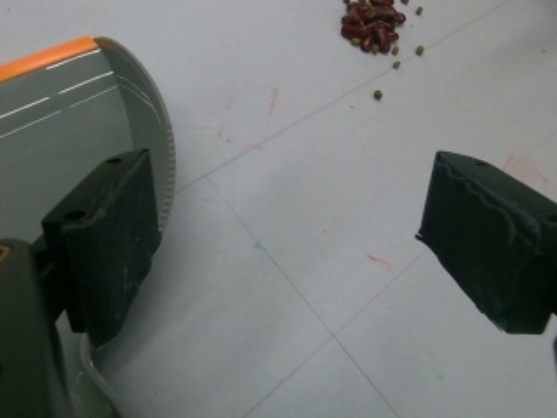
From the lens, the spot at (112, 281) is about 3 inches away.
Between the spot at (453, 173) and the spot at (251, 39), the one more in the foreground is the spot at (453, 173).
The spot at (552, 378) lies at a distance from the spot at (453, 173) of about 5 inches.
